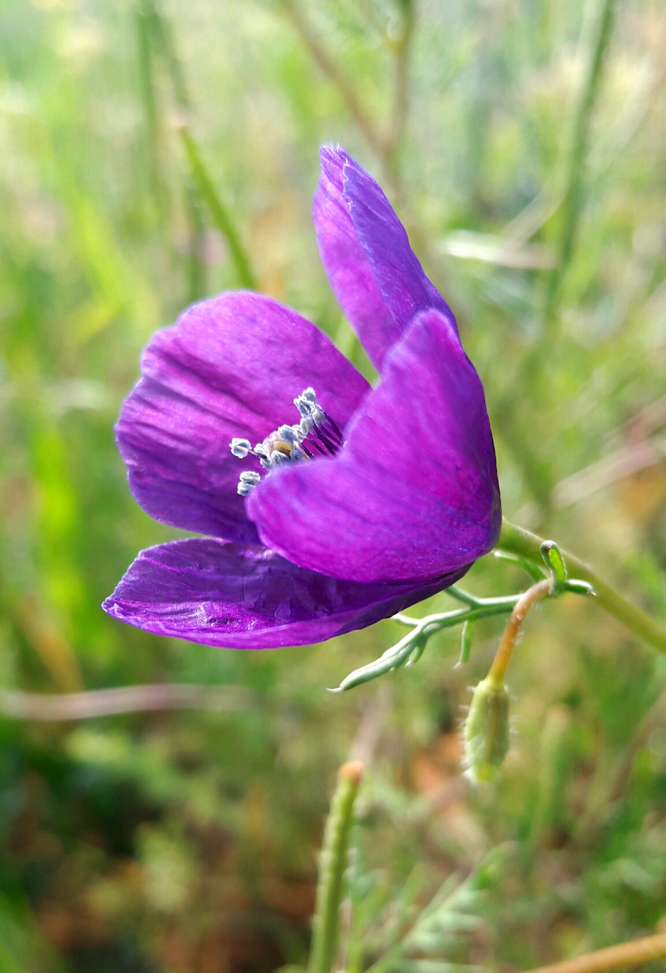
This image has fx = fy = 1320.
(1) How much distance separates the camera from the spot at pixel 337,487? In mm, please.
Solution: Depth: 101 millimeters.
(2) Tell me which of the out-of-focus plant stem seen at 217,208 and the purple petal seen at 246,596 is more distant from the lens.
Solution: I'd go with the out-of-focus plant stem.
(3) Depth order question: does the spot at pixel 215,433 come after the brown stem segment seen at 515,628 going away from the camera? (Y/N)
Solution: Y
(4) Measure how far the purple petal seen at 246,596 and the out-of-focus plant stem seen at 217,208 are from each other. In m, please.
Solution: Approximately 0.064 meters.
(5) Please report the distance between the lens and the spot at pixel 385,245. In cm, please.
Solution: That's 11.2 centimeters.
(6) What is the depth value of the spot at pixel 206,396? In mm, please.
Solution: Maybe 129 millimeters.
